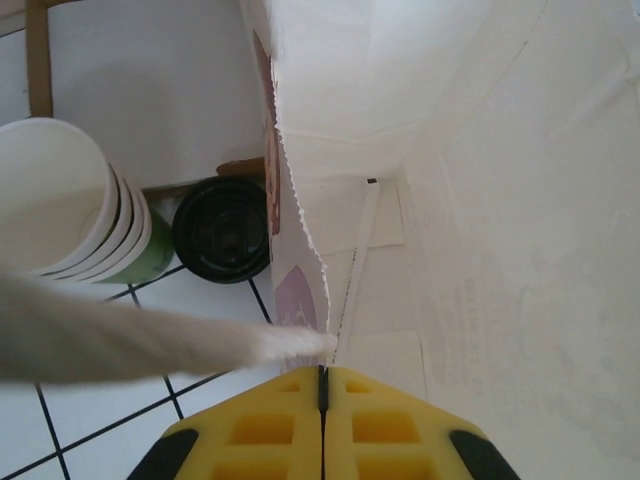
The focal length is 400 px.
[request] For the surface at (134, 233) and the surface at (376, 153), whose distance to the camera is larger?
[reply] The surface at (376, 153)
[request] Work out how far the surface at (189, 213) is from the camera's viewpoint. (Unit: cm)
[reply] ~33.6 centimetres
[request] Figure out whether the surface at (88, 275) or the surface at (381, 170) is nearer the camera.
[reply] The surface at (88, 275)
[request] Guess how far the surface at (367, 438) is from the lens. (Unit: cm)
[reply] ~7.2 centimetres
